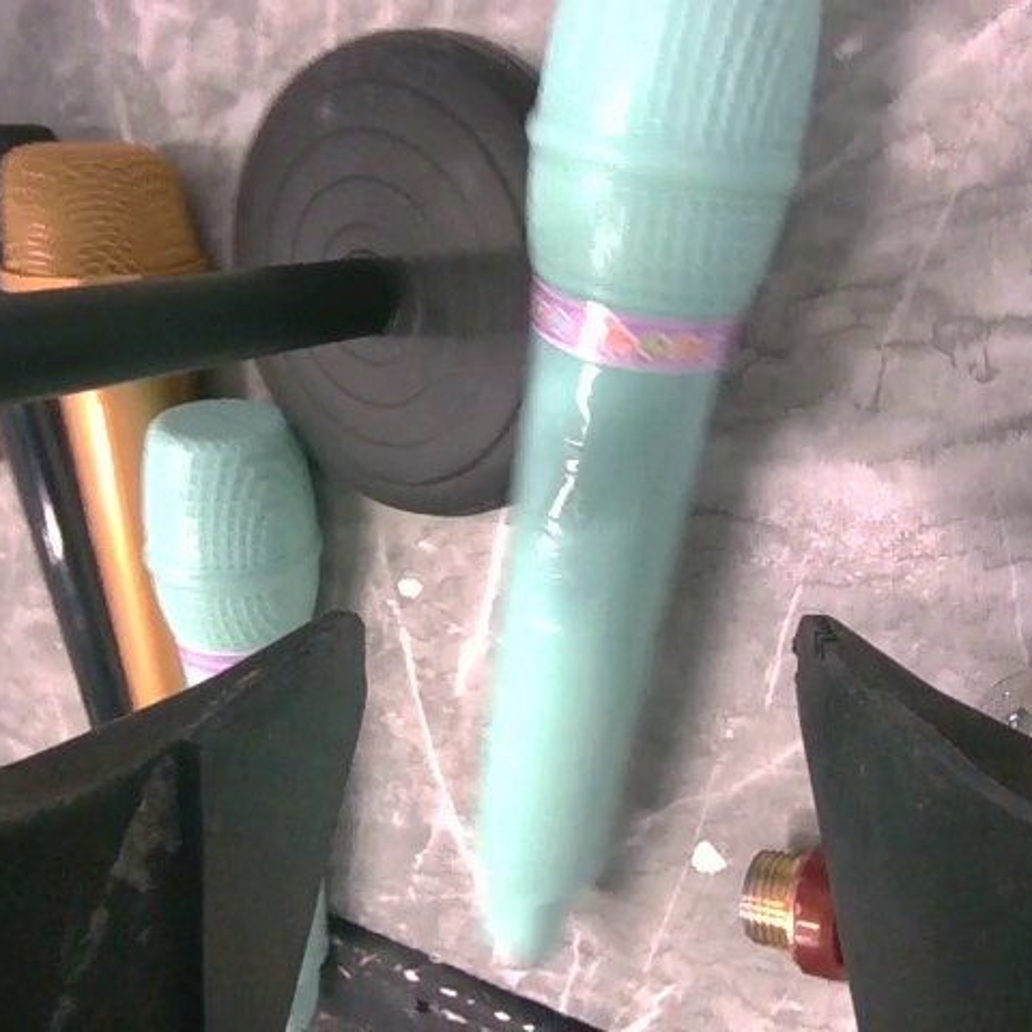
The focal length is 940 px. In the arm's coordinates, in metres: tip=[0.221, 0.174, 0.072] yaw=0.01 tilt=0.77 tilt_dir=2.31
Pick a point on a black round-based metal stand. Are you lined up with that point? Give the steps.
Black round-based metal stand: at (383, 173)
Going straight down, the gripper lands at: (743, 523)
Gap right in the image ~ -0.075 m
Gap up in the image ~ 0.071 m
Image right, in the arm's axes = (cos(yaw), sin(yaw)) = (cos(0.01), sin(0.01)) = (1.000, 0.010)
Image up, in the arm's axes = (-sin(yaw), cos(yaw)) = (-0.010, 1.000)
Move = gap right * image right + gap up * image up = -0.075 * (1.000, 0.010) + 0.071 * (-0.010, 1.000) = (-0.076, 0.070) m
Goal = tip + move = (0.221, 0.174) + (-0.076, 0.070) = (0.145, 0.244) m
Distance to move = sqrt((-0.076)**2 + 0.070**2) = 0.103 m
Lined up (within 0.02 m)? 0.103 >= 0.02, so no
